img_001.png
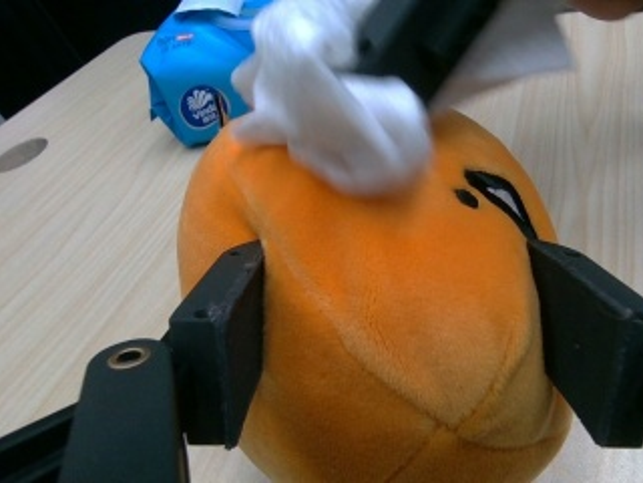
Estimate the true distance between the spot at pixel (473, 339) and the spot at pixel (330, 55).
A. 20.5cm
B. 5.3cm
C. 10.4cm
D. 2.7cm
B.
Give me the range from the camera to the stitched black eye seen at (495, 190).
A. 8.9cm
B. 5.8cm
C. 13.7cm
A.
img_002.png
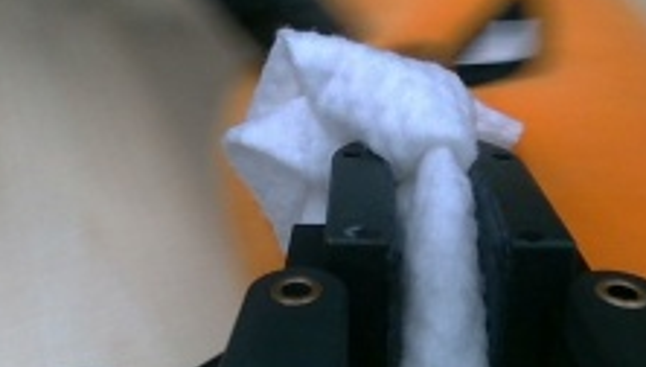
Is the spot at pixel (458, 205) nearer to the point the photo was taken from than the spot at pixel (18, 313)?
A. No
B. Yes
B.
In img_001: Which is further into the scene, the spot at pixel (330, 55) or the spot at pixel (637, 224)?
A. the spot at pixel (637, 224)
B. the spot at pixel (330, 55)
A.
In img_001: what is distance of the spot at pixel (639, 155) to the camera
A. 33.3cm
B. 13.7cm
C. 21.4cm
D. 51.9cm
C.
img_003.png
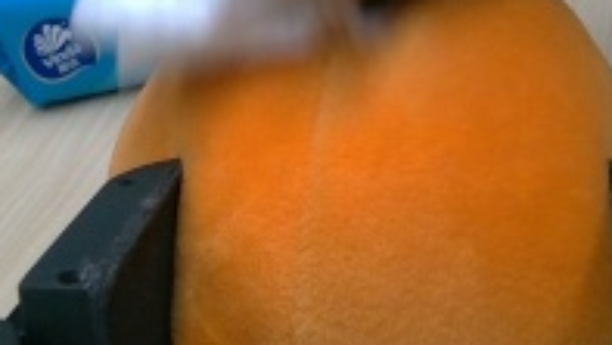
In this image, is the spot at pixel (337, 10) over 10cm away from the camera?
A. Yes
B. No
B.
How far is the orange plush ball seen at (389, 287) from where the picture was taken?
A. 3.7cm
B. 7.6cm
B.
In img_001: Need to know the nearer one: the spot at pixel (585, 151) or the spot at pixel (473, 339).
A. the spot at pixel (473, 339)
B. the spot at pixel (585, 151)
A.
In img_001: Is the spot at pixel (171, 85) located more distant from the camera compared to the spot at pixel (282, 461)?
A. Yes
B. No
A.
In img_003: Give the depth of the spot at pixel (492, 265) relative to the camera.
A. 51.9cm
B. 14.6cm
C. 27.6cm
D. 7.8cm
D.
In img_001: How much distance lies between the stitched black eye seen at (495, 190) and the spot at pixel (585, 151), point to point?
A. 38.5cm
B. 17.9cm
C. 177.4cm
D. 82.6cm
B.
